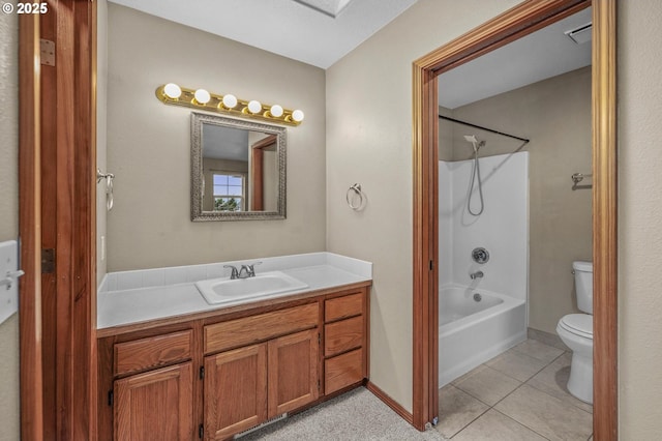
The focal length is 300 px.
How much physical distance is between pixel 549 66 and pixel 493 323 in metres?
2.20

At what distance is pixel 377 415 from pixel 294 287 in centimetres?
96

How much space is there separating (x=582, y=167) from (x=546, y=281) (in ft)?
3.46

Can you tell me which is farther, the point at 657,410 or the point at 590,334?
the point at 590,334

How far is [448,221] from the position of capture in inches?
138

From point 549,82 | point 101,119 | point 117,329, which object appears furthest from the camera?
point 549,82

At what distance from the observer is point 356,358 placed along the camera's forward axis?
2.09 meters

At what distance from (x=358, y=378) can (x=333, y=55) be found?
7.94 feet

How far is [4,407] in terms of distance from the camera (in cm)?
56

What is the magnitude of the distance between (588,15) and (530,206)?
5.21 feet

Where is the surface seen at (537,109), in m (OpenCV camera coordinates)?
(1.93, -1.04, 2.81)

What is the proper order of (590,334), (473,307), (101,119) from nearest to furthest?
(101,119) → (590,334) → (473,307)

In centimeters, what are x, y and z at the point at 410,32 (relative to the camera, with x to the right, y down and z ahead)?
(48, -113, 181)

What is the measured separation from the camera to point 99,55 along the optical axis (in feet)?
4.89

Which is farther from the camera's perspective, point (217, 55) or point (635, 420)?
point (217, 55)

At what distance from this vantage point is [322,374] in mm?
1921

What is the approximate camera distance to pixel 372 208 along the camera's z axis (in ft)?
6.93

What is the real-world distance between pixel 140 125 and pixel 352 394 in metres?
2.25

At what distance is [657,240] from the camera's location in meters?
0.97

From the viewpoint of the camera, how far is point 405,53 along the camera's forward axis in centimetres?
183

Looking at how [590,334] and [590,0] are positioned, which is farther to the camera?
[590,334]

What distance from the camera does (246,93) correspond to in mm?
2215

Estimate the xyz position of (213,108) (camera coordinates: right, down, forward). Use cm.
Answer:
(-82, -78, 209)
